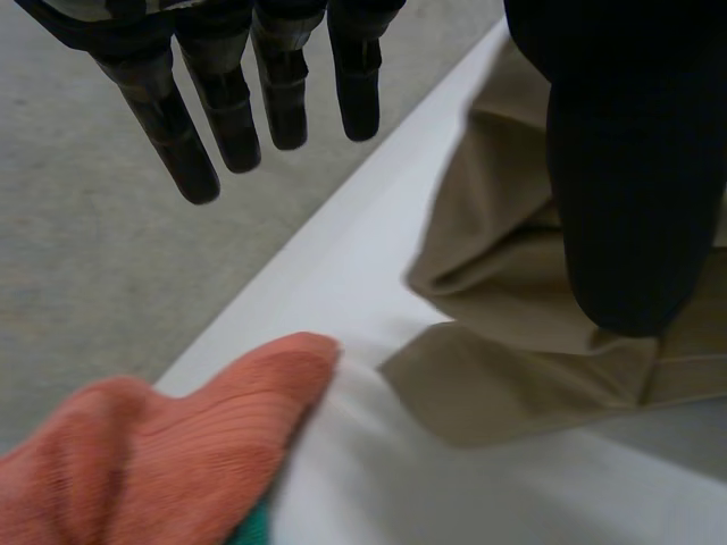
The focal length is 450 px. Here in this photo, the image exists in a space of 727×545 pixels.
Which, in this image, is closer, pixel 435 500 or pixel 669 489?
pixel 669 489

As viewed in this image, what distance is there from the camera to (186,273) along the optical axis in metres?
0.571

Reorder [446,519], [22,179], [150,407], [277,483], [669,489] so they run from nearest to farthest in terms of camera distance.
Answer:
1. [669,489]
2. [446,519]
3. [277,483]
4. [150,407]
5. [22,179]

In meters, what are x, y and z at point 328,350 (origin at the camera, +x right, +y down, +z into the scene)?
(-0.023, 0.047, 0.284)

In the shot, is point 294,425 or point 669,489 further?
point 294,425

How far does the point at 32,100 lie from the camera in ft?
1.575

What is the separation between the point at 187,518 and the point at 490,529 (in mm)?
131

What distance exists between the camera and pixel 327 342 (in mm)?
288

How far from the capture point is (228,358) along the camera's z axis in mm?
438

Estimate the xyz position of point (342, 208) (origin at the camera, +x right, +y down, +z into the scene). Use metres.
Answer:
(-0.028, -0.087, 0.568)

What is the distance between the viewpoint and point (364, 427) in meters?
0.232

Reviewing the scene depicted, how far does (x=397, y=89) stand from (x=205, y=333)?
48.0 centimetres

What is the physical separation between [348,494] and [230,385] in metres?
0.097

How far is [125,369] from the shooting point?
54.1 centimetres

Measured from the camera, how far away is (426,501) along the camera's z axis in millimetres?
179

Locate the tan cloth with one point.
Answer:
(500, 260)

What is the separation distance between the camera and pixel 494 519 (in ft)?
0.516

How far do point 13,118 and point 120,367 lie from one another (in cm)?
29.8
